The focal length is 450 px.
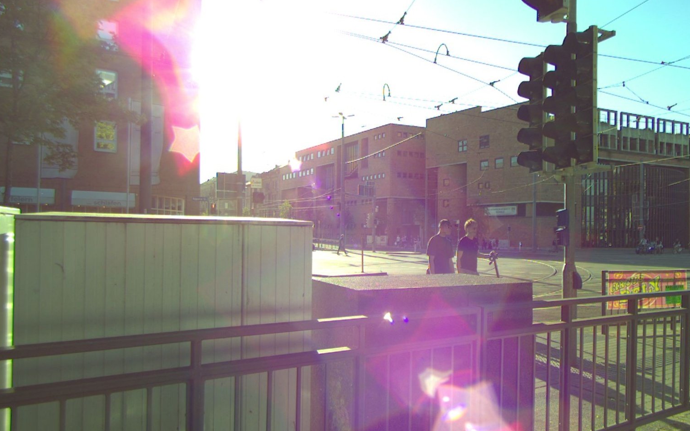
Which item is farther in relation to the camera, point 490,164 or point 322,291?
point 490,164

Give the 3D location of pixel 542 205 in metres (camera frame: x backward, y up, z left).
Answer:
(-67.76, 1.44, -29.93)

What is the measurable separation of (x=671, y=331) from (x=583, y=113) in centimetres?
450

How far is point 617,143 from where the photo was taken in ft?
224

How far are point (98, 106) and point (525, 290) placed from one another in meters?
13.7

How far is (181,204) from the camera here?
97.7 feet

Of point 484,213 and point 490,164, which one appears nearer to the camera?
point 484,213

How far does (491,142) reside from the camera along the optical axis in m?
67.6

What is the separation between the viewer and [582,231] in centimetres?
6498

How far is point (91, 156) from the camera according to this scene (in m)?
25.1

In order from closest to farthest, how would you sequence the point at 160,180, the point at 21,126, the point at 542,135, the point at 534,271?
the point at 542,135, the point at 21,126, the point at 534,271, the point at 160,180

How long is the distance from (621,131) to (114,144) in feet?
231

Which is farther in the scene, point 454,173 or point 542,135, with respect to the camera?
point 454,173

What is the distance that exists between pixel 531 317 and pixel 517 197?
59.4m

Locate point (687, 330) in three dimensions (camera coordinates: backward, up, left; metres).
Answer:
(-7.02, -1.76, -5.42)

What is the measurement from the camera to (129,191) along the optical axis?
25.8m

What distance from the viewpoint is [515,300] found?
10.5 meters

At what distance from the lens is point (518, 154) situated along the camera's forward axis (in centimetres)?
521

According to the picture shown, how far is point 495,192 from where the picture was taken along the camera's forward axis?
66.6m

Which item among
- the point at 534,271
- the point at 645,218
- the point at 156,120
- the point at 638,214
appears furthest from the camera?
the point at 645,218

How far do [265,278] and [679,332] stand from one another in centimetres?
1148

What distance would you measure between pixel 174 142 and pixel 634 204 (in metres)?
57.3

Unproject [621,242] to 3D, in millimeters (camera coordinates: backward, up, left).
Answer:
(-64528, -3794, -40109)
